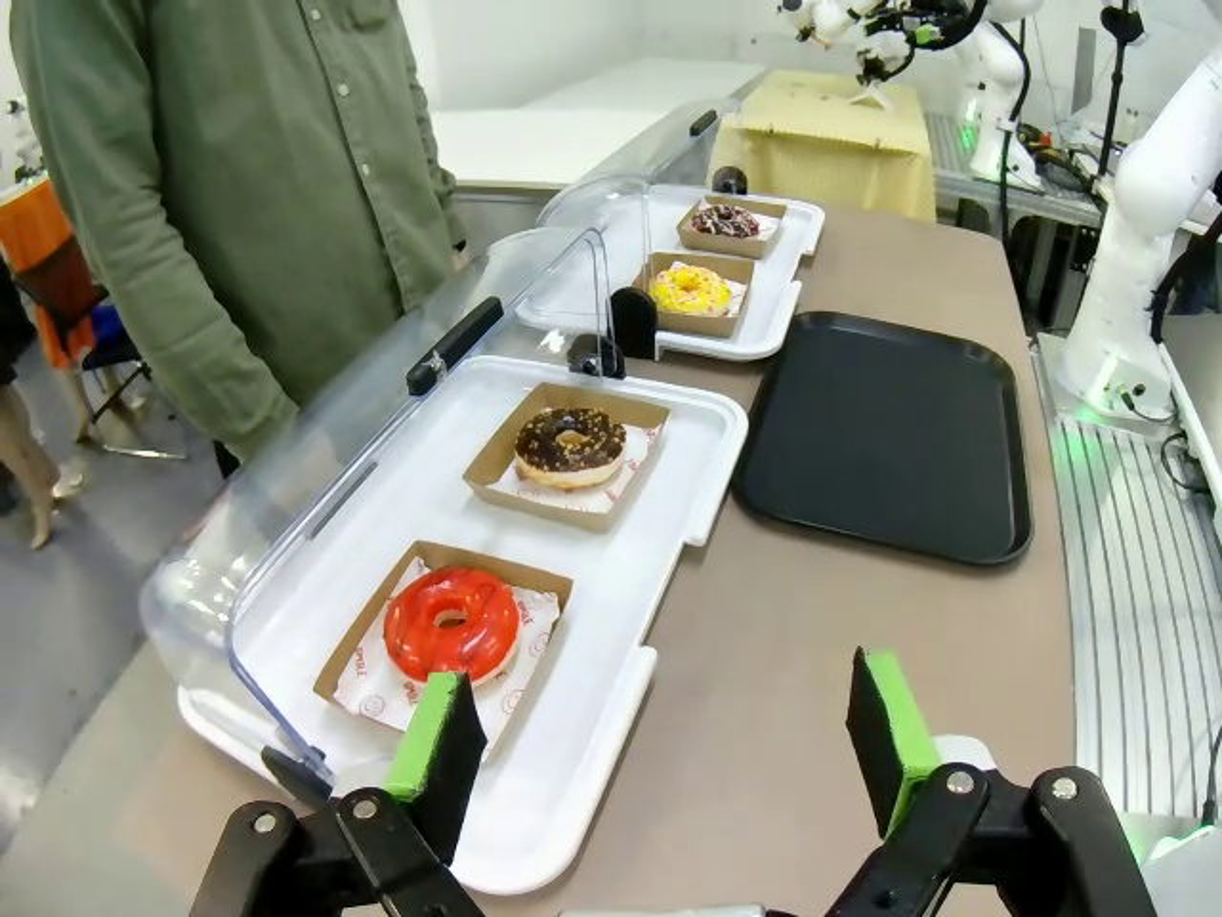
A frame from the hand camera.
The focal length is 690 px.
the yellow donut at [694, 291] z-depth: 77.1 cm.
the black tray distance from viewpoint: 60.8 cm.
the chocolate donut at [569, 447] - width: 9.2 cm.
